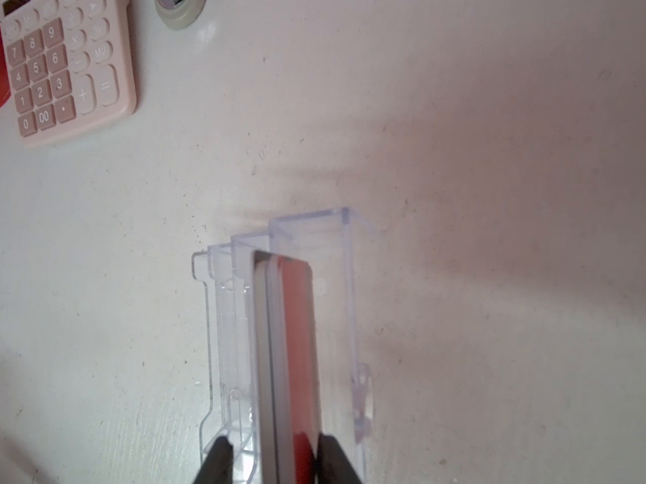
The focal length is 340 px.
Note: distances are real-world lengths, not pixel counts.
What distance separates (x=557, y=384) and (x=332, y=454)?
4.95 inches

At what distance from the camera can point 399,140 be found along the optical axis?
0.185 m

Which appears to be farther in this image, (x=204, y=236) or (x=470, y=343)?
(x=204, y=236)

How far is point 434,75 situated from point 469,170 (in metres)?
0.048

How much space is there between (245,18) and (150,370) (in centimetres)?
22.2

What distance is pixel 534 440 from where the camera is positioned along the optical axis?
0.162 m

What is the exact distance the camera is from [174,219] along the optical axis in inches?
8.51

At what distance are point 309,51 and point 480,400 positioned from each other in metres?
0.191

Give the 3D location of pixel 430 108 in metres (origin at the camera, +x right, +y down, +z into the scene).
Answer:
(0.051, -0.061, 0.182)

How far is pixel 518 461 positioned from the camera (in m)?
0.163

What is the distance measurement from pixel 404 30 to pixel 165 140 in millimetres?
156

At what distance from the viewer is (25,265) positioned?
0.252 metres

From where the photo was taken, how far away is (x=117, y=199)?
0.753 feet

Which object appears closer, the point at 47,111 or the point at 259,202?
the point at 259,202

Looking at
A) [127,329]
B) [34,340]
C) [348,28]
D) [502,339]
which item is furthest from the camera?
[34,340]

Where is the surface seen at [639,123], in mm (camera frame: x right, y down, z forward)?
(125, -44, 163)

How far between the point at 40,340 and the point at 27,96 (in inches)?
7.12

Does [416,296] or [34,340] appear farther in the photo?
[34,340]

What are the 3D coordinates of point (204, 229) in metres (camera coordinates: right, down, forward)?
(-0.077, -0.008, 0.210)

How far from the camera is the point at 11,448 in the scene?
24.4cm

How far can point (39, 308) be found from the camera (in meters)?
0.245

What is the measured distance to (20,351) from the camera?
0.813 ft

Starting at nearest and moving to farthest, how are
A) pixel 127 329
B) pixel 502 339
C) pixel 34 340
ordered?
pixel 502 339 → pixel 127 329 → pixel 34 340
